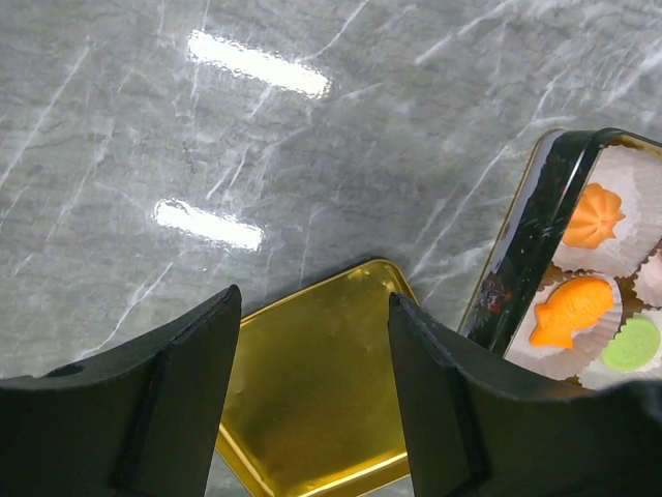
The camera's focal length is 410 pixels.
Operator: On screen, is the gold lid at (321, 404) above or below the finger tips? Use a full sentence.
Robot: The gold lid at (321, 404) appears below the finger tips in the image.
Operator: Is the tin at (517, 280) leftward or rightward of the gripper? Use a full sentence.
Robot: The side of the gripper that the tin at (517, 280) is on is the right.
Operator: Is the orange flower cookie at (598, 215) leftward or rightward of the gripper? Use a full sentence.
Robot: The side of the gripper that the orange flower cookie at (598, 215) is on is the right.
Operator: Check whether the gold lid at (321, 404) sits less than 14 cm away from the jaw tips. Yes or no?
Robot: no
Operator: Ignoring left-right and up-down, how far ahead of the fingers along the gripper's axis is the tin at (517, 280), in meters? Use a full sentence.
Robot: The tin at (517, 280) lies ahead of the gripper tips, along the gripper axis, by 0.060 m.
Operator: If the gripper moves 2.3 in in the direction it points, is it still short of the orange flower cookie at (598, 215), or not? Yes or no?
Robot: yes
